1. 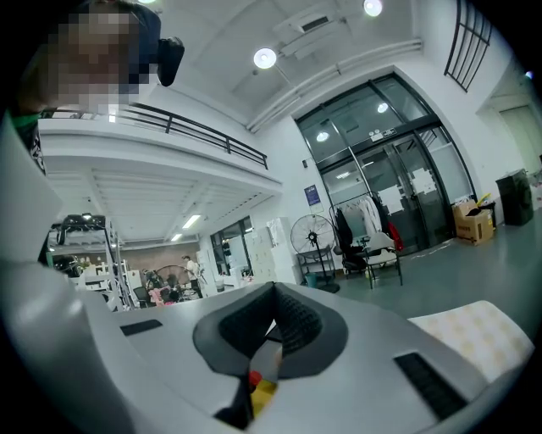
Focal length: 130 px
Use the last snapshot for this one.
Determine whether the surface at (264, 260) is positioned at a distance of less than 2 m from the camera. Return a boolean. false
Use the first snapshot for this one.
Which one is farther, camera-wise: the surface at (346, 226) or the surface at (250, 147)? surface at (250, 147)
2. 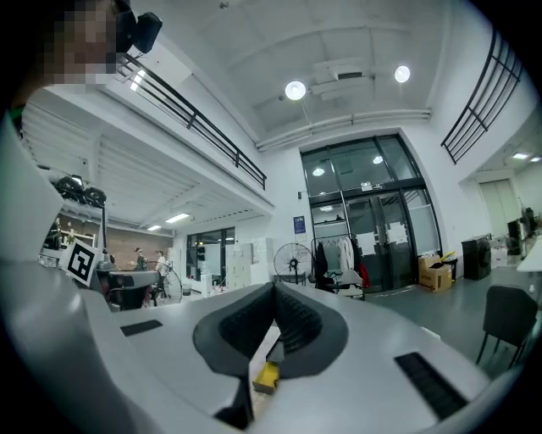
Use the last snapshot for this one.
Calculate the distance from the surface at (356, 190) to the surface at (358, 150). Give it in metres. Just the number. 1.61
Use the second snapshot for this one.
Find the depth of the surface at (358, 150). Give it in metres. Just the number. 3.59
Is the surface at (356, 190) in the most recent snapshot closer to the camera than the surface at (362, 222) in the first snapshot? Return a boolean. false
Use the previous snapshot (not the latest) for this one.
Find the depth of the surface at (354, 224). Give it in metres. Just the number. 2.76
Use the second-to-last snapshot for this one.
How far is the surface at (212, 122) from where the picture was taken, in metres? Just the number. 2.69
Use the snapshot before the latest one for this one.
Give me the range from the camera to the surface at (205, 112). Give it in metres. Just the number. 2.59
